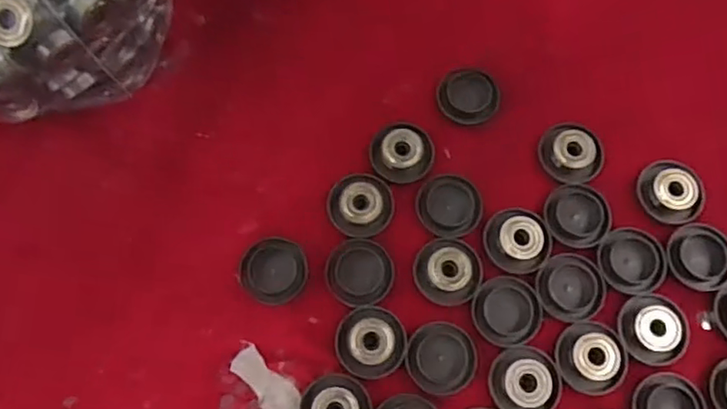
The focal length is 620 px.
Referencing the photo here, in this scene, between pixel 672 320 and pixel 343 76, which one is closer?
pixel 672 320

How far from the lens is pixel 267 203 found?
1.046 feet

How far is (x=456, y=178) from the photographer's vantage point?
0.318 meters

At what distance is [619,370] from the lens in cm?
29.1

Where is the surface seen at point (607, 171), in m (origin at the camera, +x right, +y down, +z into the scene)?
(0.128, -0.017, 0.324)

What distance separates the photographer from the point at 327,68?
345 millimetres

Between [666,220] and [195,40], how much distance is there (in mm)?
270

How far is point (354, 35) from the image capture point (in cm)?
34.9

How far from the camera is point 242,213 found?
0.316 m

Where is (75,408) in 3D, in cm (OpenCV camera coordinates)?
(-13.7, 9.7, 29.4)

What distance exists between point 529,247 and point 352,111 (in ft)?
0.390

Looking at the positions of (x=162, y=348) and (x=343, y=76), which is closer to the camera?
(x=162, y=348)

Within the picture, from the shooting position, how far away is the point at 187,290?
30.5 cm

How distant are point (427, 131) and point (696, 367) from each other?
6.94 inches

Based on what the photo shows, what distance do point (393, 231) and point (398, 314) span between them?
0.041 meters

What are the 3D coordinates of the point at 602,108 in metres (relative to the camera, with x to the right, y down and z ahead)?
(0.131, -0.053, 0.339)

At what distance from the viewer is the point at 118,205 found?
12.23 inches

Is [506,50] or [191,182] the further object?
[506,50]

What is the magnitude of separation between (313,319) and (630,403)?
155 mm

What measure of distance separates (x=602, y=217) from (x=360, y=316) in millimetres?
133

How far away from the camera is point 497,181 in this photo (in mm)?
324
